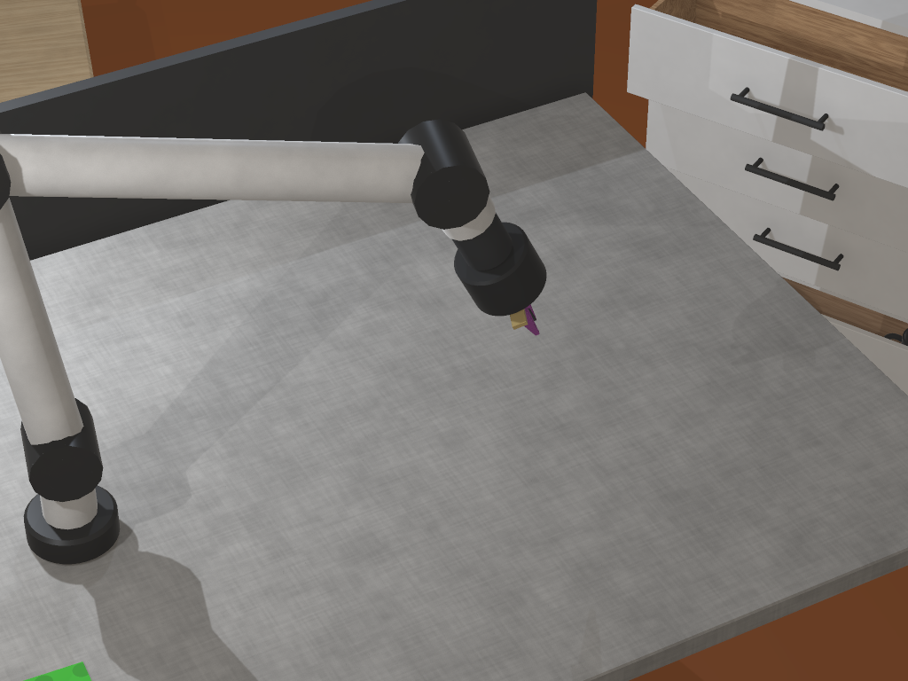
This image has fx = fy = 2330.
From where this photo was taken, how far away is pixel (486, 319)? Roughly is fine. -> 2.8 meters.
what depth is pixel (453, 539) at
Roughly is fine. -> 2.5 meters.
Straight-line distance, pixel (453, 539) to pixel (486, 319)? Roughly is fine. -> 0.4 meters.
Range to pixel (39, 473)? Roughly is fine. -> 2.4 meters.
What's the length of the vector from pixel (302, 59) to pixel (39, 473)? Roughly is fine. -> 0.8 meters.
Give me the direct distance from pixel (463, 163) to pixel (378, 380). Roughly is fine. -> 0.5 meters.
